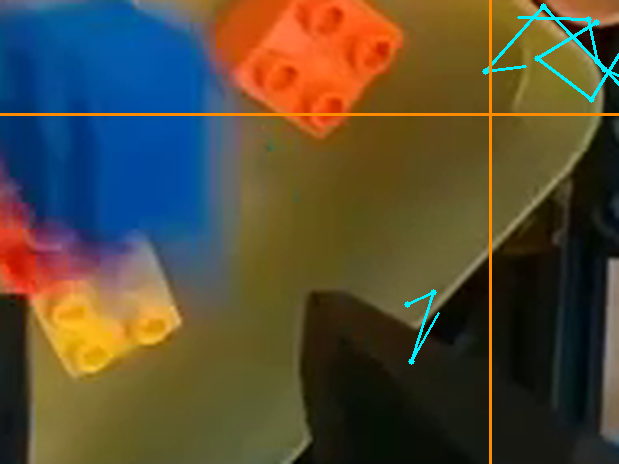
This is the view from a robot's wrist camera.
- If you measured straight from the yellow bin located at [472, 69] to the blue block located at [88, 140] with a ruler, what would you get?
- About 13 cm.
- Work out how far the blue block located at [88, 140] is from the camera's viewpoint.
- About 14 cm.
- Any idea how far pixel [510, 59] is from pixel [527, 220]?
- About 4 cm.
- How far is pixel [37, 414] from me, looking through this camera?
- About 29 cm.
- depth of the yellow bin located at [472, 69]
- About 25 cm.
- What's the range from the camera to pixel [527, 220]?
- About 25 cm.
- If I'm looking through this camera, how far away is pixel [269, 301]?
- About 28 cm.
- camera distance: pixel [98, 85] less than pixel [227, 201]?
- Yes.
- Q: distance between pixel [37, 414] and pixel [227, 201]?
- About 8 cm.
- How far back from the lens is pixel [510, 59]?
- About 24 cm.
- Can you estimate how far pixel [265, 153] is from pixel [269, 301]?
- About 4 cm.
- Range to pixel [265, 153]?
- About 27 cm.
